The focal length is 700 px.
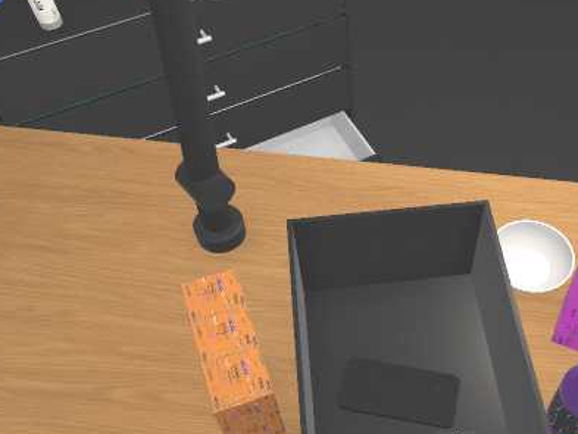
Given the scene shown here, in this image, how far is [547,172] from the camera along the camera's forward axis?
2294mm

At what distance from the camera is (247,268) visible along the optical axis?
1.064 metres

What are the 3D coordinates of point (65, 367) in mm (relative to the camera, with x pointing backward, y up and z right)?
(-999, -203, -293)

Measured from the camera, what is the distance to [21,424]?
3.135ft

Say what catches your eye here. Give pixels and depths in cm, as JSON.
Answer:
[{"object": "bowl", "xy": [536, 256], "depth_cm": 101.5}]

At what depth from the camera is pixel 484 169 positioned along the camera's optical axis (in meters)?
2.329

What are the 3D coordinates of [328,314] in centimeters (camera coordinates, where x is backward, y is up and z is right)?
(-99.8, -13.8, 5.7)

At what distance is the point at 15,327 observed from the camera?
104.6 centimetres

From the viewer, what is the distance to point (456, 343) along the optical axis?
946 mm

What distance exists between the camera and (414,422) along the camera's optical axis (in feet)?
2.903

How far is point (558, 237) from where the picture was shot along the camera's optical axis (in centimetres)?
100.0
